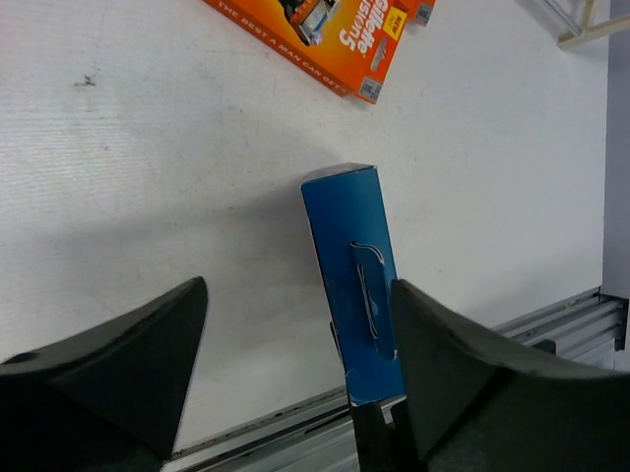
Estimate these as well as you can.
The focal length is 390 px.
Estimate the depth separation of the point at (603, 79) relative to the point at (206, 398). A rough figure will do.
Roughly 0.26 meters.

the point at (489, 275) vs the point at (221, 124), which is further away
The point at (489, 275).

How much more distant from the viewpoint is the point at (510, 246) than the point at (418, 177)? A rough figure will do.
Roughly 0.09 meters.

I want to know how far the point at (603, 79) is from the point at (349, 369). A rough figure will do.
Roughly 0.65 meters.

